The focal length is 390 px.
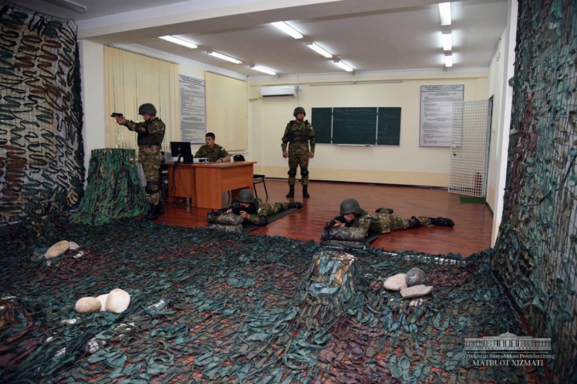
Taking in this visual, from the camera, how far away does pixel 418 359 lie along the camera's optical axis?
2113 mm

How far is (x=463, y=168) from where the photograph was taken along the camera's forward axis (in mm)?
8703

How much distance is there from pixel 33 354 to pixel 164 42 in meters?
6.41

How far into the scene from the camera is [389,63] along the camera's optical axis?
9094 millimetres

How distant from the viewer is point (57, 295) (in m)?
2.88

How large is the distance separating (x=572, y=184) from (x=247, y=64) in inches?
336

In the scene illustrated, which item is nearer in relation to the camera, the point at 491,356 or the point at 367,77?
the point at 491,356

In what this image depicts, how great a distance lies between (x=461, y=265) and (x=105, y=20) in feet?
18.5

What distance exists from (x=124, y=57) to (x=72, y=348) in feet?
19.9

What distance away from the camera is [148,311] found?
8.55 feet

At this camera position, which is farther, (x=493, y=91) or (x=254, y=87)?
(x=254, y=87)

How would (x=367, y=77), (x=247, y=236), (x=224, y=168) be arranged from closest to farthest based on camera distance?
(x=247, y=236) < (x=224, y=168) < (x=367, y=77)

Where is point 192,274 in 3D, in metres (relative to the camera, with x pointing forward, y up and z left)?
(3.36, -0.71, 0.83)

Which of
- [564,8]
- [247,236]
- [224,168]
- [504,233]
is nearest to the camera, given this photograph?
[564,8]

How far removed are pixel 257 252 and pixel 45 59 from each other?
13.7ft

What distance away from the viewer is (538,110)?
8.20 feet

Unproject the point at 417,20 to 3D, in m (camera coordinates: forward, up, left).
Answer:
(5.91, 2.59, -1.96)

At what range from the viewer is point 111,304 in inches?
103

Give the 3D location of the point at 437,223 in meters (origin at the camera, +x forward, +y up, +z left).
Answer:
(5.45, -0.44, -2.08)

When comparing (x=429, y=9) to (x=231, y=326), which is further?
(x=429, y=9)

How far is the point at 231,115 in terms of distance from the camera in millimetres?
10383

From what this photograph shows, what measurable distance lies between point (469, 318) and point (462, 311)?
0.12 meters

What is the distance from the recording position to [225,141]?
1013 cm
